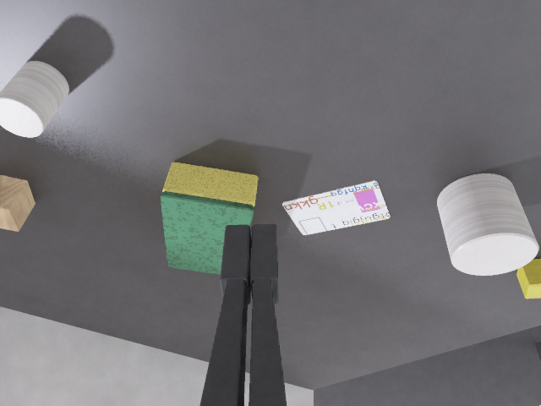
1. Going by depth from the camera, is the card at column 338, row 208 the nearer one relative to the cylinder at column 32, row 99? (Y/N)
N
2. Which object has the greater depth, the sponge at column 203, row 213 or the block at column 531, row 278? Answer in a sentence.
The block is more distant.
3. Camera-to-pixel column 144, row 190 range? Tell me briefly.
Approximately 35.4 cm.
4. Estimate how far from the lens pixel column 38, row 361 is. Tell me briefly.
Maybe 59.9 cm.
5. Which is nearest the camera out of the cube at column 14, row 202 and pixel column 135, row 339? Tell me briefly.
The cube at column 14, row 202.
6. What is the distance between the camera and pixel column 402, row 149? Tell me briefly.
About 29.2 cm.
7. Is pixel column 533, row 203 more than 70 cm from where the picture was taken? (Y/N)
N
